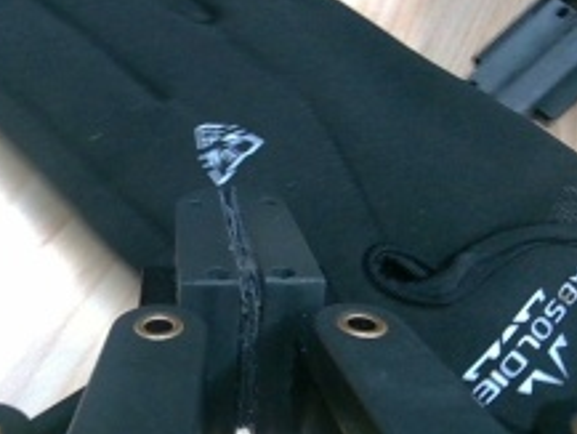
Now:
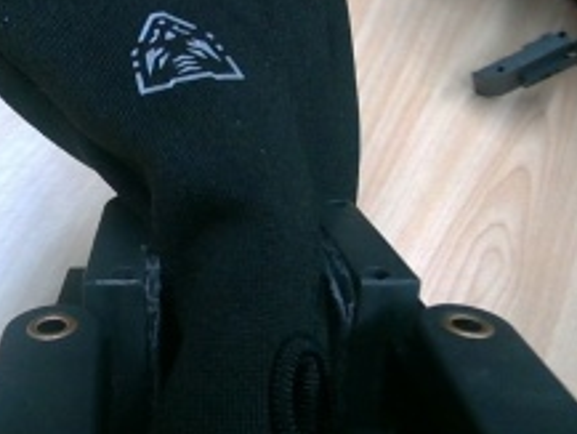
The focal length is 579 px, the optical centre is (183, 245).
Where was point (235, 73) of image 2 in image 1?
moved
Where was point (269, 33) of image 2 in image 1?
moved
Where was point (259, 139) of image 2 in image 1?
moved
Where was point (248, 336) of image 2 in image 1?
moved
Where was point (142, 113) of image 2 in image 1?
moved
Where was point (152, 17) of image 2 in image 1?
moved
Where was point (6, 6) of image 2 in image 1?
moved
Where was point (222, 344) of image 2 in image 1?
moved
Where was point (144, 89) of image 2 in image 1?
moved
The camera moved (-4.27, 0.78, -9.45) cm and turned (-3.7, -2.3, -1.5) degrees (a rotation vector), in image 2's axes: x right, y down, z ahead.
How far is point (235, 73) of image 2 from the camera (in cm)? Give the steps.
Match in image 1: it moved, so can't triangulate
Depth ≈ 9.4 cm
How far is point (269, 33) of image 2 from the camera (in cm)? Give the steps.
Match in image 1: it moved, so can't triangulate
Depth ≈ 10.4 cm
